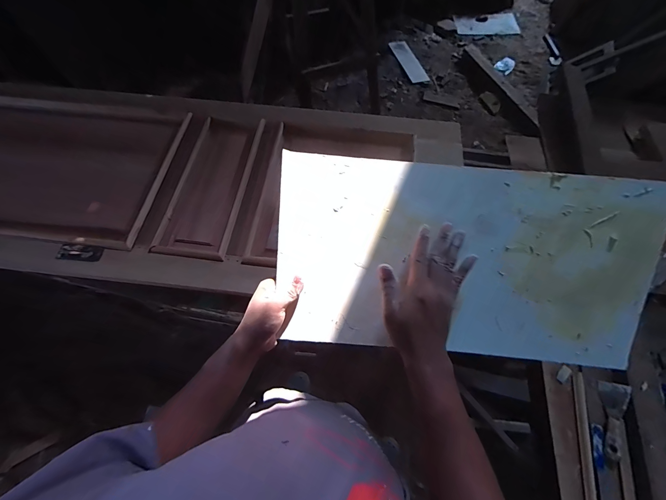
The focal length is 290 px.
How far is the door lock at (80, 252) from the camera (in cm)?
85.3
